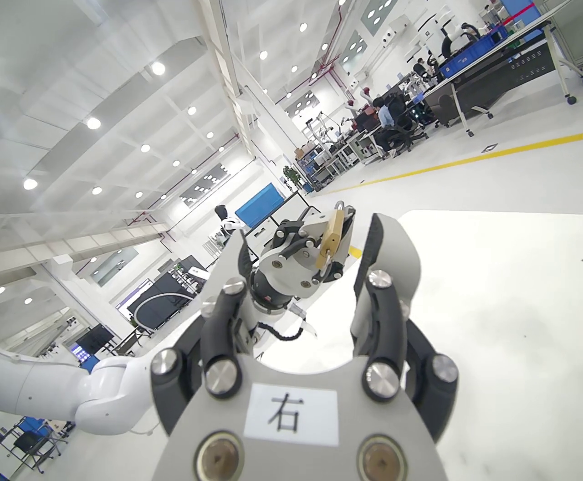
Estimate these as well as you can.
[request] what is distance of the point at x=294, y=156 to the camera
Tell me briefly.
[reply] Its depth is about 6.2 meters.
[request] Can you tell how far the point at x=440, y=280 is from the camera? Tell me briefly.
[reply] The depth is 0.4 meters.
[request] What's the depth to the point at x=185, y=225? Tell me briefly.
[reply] Estimated at 6.9 meters.
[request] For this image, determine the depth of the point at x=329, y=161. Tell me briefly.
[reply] Somewhere near 6.4 meters.
